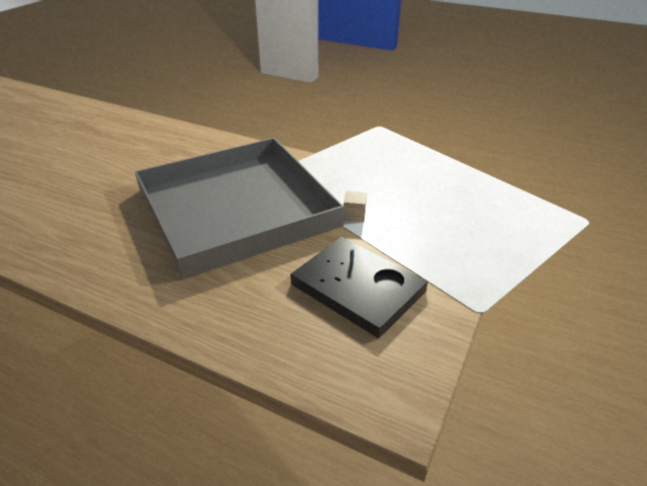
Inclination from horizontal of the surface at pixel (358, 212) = 90 degrees
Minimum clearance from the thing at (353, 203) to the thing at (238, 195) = 6 mm
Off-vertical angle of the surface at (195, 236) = 90 degrees
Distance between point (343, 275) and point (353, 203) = 153 mm
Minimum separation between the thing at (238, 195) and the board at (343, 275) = 41 mm
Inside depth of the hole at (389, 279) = 10 mm
